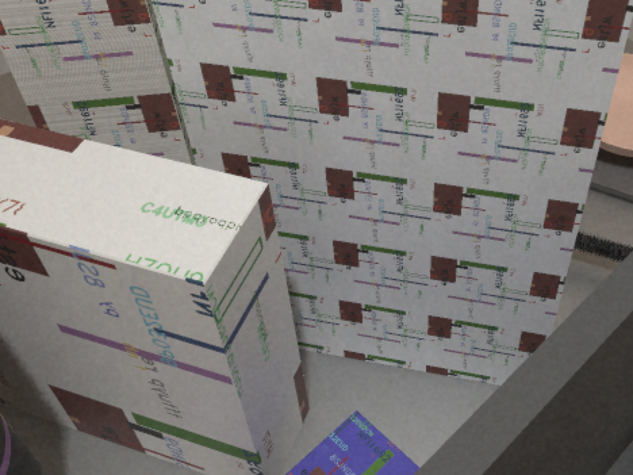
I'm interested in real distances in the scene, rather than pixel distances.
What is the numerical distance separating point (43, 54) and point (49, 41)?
11 mm

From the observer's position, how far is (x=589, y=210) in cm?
55.1

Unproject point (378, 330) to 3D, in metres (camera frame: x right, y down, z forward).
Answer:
(0.037, 0.056, 0.453)

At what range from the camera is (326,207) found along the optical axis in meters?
0.38

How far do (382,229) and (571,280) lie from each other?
0.19 m

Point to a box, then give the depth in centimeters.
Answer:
(79, 275), 32.1 centimeters

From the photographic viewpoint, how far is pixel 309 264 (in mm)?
423

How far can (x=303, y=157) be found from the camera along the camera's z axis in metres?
0.36

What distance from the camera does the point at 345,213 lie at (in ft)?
1.25

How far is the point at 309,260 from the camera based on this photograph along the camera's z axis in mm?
420

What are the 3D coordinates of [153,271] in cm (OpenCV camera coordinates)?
(-6.1, 1.3, 29.5)

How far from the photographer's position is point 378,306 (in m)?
0.43

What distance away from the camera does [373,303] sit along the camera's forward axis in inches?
17.08
